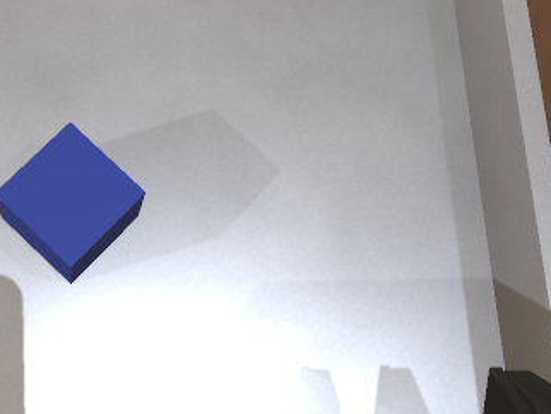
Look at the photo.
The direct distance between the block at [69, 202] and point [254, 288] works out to five centimetres.
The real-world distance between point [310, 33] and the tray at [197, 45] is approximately three centimetres.
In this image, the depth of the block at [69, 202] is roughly eighteen centimetres.
